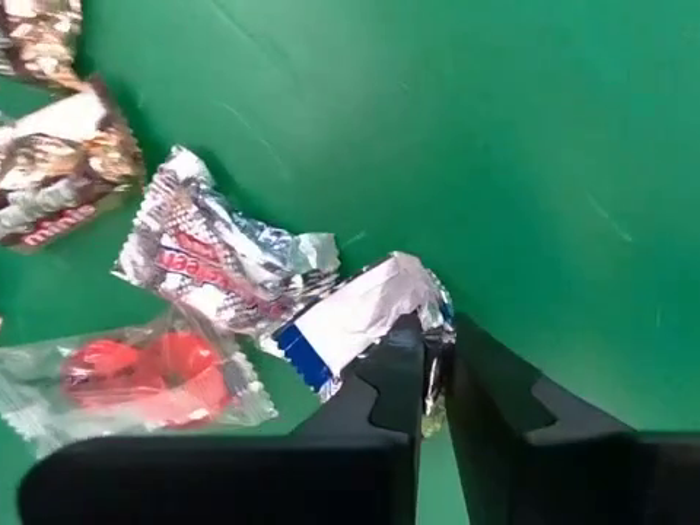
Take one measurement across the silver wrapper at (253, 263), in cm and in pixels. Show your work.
Actual size ≈ 4.6 cm
Opposite edges: (141, 207), (319, 296)
Size in the image = sqrt((319 - 141)^2 + (296 - 207)^2) = 199 px
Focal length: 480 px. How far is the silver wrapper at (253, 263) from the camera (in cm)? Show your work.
Distance = focal length * actual size / size in the image = 480 * 4.6 / 199 = 11.1 cm
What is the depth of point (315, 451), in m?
0.034
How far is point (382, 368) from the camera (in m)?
0.077
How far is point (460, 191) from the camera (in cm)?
10.7
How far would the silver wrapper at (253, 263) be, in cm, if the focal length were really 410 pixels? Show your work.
Distance = focal length * actual size / size in the image = 410 * 4.6 / 199 = 9.5 cm
